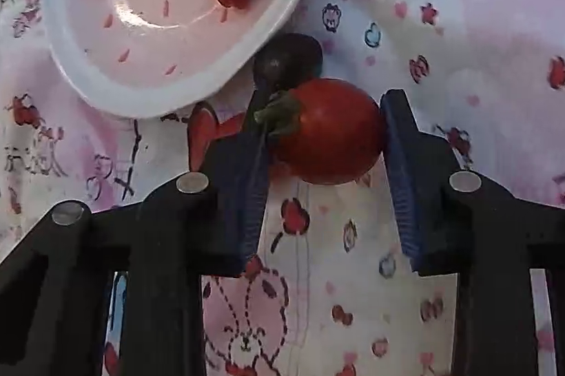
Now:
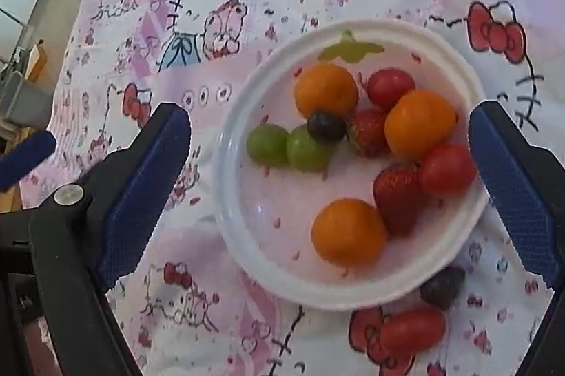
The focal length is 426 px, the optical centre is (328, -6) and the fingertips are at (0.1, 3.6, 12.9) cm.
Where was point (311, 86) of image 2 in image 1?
out of view
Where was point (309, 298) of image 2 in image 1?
[133, 107]
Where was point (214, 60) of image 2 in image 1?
out of view
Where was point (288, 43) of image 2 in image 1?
out of view
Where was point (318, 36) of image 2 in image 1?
out of view
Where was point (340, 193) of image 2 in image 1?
out of view
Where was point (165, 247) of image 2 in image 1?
[9, 79]
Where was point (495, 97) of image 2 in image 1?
out of view
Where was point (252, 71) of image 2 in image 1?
out of view
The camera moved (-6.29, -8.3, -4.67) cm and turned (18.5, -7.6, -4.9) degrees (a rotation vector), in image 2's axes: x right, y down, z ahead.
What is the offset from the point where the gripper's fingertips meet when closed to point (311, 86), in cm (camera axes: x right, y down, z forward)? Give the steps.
Match in image 1: out of view, so can't triangulate
Depth ≈ 27.6 cm
Right of the camera = (x - centre x) · depth / focal length = (311 - 328) · 27.6 / 426 = -1.1 cm
Down from the camera = (y - centre y) · depth / focal length = (86 - (-6)) · 27.6 / 426 = 6.0 cm
Offset = (right, down, depth) - fingertips = (-1.1, 6.0, 27.6) - (0.1, 3.6, 12.9) = (-1.2, 2.4, 14.7) cm
Is that point where the fingertips would close? no
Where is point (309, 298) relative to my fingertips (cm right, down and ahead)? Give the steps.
Match in image 1: (133, 107)
Lens distortion: too large to triangulate
Depth ≈ 20.3 cm
Right of the camera ≈ -1.1 cm
Down from the camera ≈ 17.8 cm
Offset = (right, down, depth) - fingertips = (-1.1, 17.8, 20.3) - (0.1, 3.6, 12.9) = (-1.2, 14.2, 7.4) cm
Is that point where the fingertips would close? no
